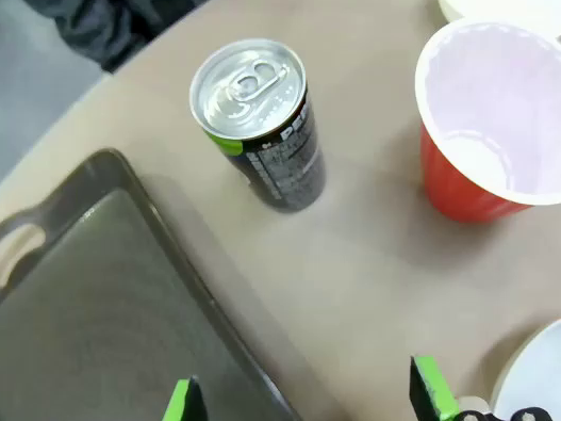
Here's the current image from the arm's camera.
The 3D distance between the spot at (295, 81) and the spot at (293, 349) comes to 0.158 m.
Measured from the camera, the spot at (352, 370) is 0.224 m away.
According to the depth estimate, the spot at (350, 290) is 0.238 m from the camera.
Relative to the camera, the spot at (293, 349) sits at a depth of 0.230 m.
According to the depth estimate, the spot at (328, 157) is 0.262 m from the camera.
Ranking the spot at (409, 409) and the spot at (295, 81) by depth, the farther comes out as the spot at (409, 409).
